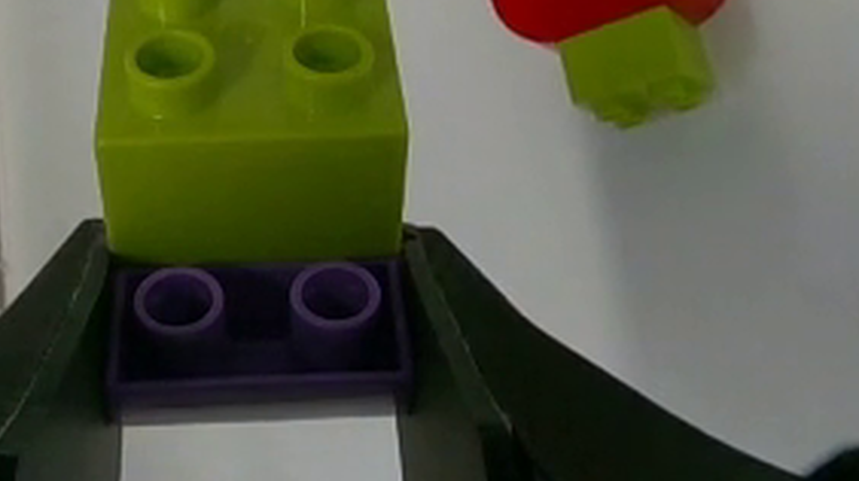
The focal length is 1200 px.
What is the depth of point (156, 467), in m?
0.428
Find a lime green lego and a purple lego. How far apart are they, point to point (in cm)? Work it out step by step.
Lime green lego: at (248, 38), depth ~ 13.1 cm
Purple lego: at (257, 336), depth ~ 12.7 cm
Offset in the image plane ~ 3.2 cm
Depth offset = 13.1 - 12.7 = 0.4 cm
Total distance = sqrt(offset in the image plane**2 + depth offset**2) = sqrt(3.2**2 + 0.4**2) = 3.2 cm
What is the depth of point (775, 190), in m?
0.325
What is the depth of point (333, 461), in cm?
38.9
